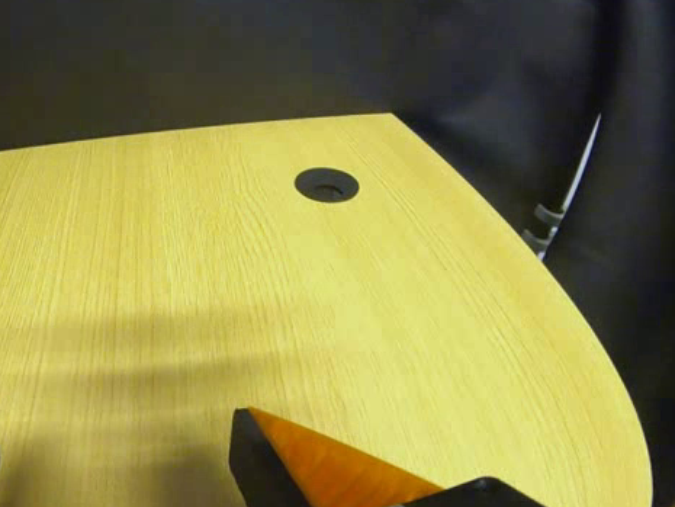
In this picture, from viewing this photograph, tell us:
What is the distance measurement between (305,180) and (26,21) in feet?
0.938

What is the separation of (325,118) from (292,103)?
0.146ft

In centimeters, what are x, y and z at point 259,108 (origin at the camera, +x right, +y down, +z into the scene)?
(-7.2, -16.6, 45.4)

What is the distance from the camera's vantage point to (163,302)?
26.3 cm

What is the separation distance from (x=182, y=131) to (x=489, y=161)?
1.276ft

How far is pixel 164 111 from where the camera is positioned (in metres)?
0.418

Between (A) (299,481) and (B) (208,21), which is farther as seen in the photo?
(B) (208,21)

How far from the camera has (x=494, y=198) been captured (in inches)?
22.45

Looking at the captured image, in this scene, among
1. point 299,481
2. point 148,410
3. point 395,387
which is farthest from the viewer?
point 395,387

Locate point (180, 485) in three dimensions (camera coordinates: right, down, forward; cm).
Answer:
(-5.6, 11.9, 17.9)

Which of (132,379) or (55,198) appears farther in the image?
(55,198)

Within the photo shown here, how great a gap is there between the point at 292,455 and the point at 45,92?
1.356ft

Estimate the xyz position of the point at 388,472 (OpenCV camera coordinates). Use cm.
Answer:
(2.1, 6.5, 11.5)

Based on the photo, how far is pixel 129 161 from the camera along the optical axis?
0.386 metres

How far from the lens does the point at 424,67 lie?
0.480m

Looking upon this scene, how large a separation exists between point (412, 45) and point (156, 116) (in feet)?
0.944

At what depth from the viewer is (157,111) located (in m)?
0.414

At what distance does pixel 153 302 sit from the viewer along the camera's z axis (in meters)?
0.261

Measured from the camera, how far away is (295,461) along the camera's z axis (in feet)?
0.393

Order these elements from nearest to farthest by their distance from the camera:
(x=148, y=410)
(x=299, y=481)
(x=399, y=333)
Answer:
(x=299, y=481)
(x=148, y=410)
(x=399, y=333)

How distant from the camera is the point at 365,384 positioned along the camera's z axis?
24.2cm

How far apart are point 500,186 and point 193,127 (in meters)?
0.387

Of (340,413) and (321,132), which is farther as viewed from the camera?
(321,132)
